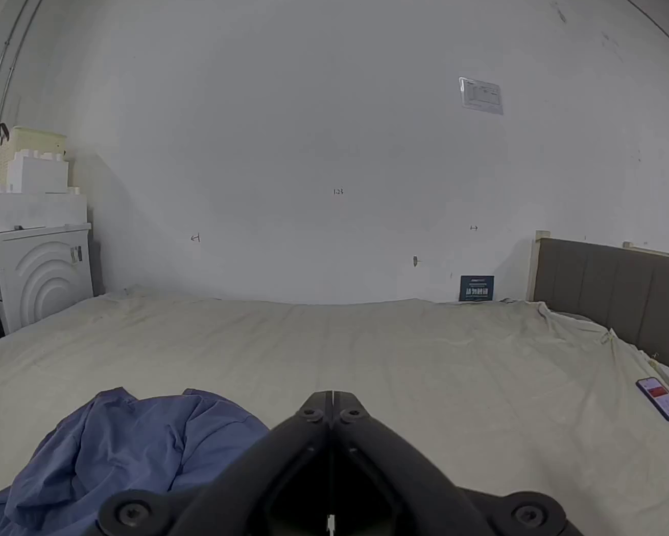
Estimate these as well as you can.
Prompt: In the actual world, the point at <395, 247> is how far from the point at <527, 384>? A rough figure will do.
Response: 79 cm

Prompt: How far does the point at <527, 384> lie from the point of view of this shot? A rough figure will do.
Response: 51 cm

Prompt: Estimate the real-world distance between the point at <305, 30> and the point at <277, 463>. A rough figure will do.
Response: 152 cm

